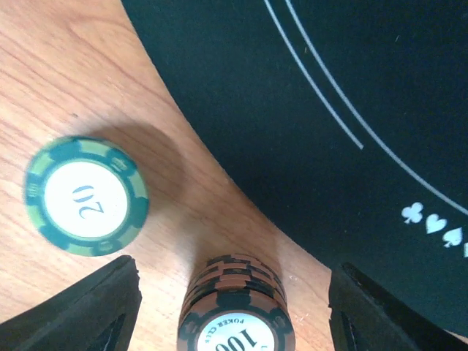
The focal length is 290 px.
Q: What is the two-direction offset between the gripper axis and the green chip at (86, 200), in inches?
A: Go 2.0 inches to the left and 0.9 inches up.
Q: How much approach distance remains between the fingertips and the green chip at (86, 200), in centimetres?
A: The green chip at (86, 200) is 0.9 centimetres ahead.
